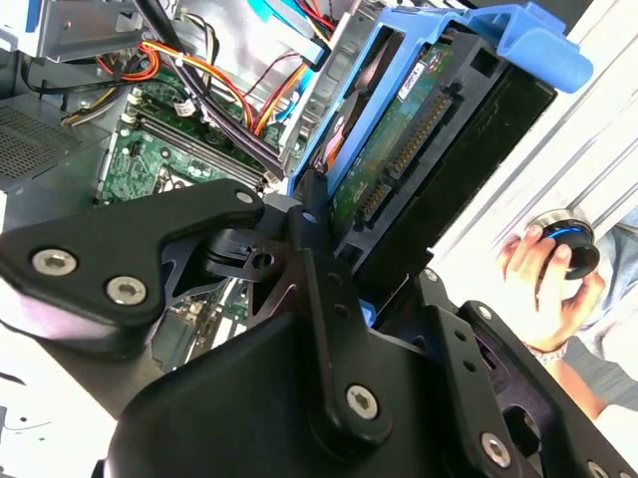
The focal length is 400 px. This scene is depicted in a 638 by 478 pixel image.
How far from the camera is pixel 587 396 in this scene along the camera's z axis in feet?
1.969

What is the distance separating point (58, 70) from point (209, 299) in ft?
0.941

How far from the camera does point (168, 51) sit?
27.6 centimetres

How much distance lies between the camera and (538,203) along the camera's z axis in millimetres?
431

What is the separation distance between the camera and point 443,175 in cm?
10.2

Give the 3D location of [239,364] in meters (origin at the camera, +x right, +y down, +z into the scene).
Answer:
(-0.014, 0.022, 0.069)

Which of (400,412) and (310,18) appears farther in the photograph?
(310,18)

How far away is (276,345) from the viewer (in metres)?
0.077

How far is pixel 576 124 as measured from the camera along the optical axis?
0.386 metres

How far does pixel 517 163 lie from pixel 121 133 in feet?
1.344

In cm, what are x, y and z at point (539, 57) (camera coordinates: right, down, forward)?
(4.7, -3.8, 8.3)

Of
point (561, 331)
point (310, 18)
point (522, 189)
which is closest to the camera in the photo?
point (310, 18)

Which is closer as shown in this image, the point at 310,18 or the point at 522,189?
the point at 310,18

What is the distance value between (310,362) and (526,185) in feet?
1.389

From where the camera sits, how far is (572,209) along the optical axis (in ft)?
1.411

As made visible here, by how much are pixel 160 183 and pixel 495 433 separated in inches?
16.05

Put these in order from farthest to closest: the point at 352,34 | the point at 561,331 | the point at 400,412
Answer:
the point at 561,331
the point at 352,34
the point at 400,412

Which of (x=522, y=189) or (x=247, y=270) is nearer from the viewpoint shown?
(x=247, y=270)

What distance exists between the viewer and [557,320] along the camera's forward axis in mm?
437

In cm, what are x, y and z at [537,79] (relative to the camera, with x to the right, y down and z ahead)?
(5.0, -3.6, 8.9)

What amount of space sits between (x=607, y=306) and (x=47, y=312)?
88.2 cm

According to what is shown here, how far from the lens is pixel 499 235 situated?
45.4 centimetres
